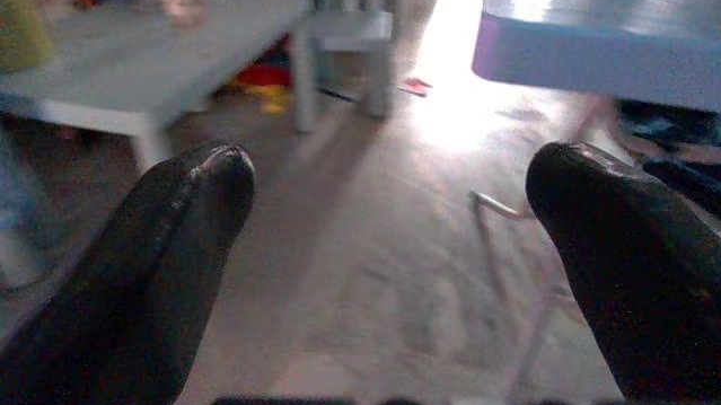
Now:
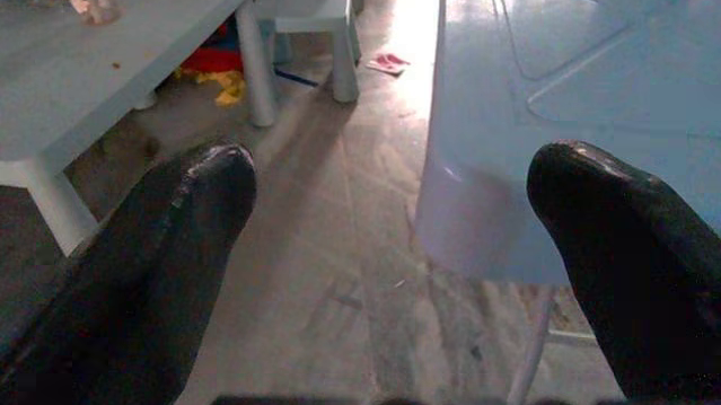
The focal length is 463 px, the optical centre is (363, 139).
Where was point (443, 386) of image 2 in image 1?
[461, 349]
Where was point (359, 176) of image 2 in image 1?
[389, 176]
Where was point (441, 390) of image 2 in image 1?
[459, 353]
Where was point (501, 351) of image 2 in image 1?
[513, 325]
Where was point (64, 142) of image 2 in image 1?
[171, 103]
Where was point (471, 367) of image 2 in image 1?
[485, 334]
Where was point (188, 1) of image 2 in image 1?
[259, 13]
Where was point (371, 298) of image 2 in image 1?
[398, 274]
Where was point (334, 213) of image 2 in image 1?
[367, 205]
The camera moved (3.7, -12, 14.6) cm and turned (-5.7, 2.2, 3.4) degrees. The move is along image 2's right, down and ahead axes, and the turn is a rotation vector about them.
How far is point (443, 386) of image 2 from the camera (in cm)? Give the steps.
Same point in image 1: (461, 349)
Lens distortion: small
Without the rotation = (461, 349) rotated by (5.7, -2.2, -3.4) degrees = (450, 289)
Parallax in y = 289 - 386 = -97 px
Pixels from centre = 289 - 139 = 150 px
Depth = (focal length * move down - pixels from centre * move ahead) / parallax = (463 * (-12) - 150 * 14.6) / (-97) = (-5556 - 2190) / (-97) = -7746 / (-97) = 79.9 cm
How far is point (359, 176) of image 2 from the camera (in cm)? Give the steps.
Same point in image 1: (389, 176)
Lens distortion: small
Without the rotation = (389, 176) rotated by (5.7, -2.2, -3.4) degrees = (372, 129)
Parallax in y = 129 - 176 = -47 px
Pixels from centre = 129 - 139 = -10 px
Depth = (focal length * move down - pixels from centre * move ahead) / parallax = (463 * (-12) - (-10) * 14.6) / (-47) = (-5556 - (-146)) / (-47) = -5410 / (-47) = 115.1 cm
